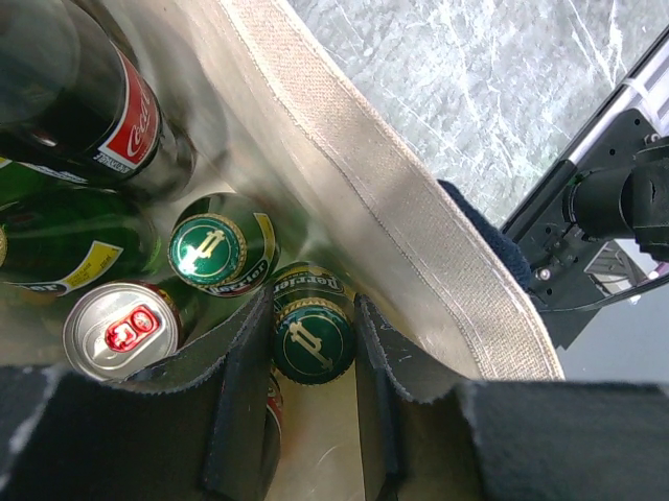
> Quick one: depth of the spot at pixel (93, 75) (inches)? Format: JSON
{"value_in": 5.4}
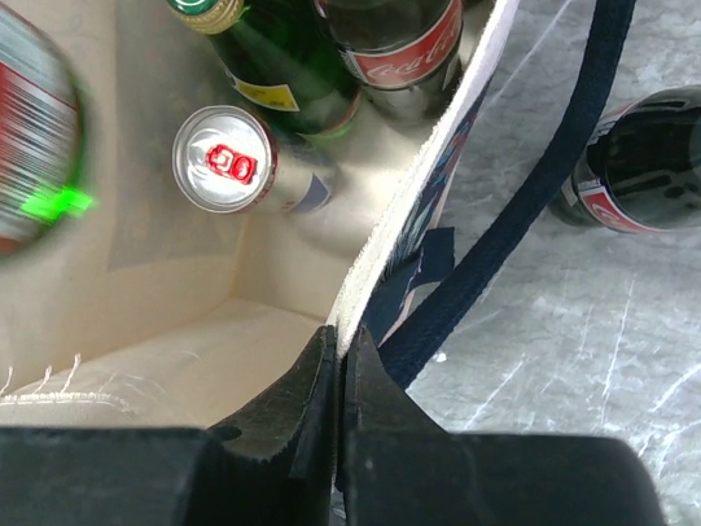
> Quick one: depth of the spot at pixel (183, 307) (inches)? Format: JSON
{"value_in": 12.8}
